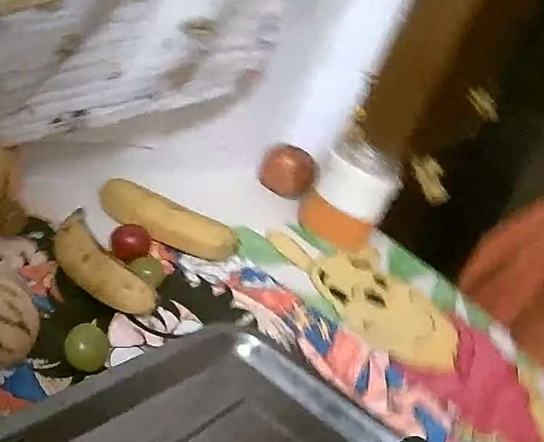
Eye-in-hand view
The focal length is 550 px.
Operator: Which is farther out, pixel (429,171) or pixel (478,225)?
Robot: pixel (478,225)
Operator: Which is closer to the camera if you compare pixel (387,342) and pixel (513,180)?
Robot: pixel (387,342)
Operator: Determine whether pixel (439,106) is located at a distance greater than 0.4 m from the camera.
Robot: Yes.
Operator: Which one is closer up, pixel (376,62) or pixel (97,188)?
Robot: pixel (97,188)
